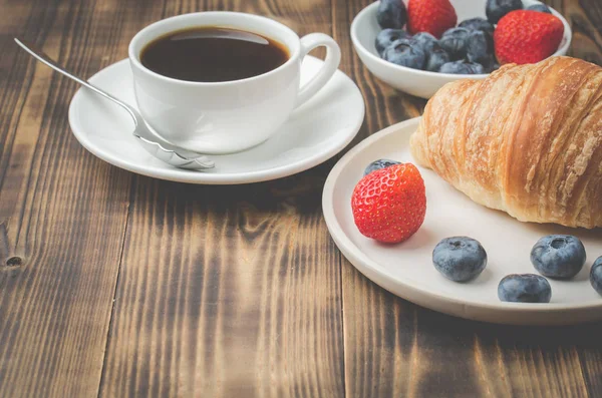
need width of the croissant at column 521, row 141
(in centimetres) 6.8
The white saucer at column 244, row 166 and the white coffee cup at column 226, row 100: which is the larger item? white saucer
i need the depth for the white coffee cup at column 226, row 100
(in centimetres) 58.1
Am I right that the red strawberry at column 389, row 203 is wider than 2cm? Yes
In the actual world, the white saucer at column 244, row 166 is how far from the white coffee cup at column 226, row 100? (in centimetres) 3.6
